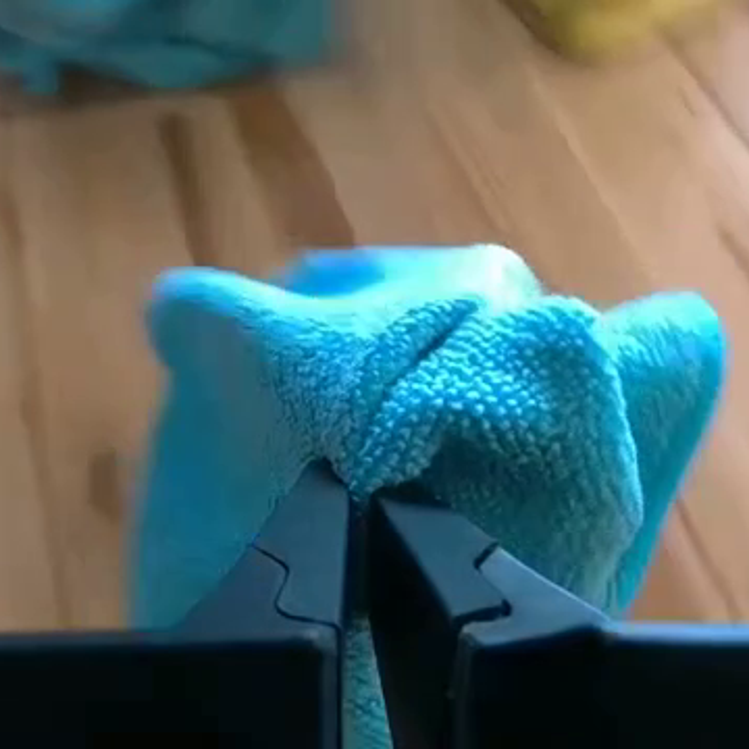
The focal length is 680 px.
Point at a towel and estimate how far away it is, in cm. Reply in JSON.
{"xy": [402, 365], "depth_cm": 10.7}
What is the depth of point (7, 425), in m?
0.332
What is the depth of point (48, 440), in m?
0.327
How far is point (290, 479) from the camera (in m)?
0.127
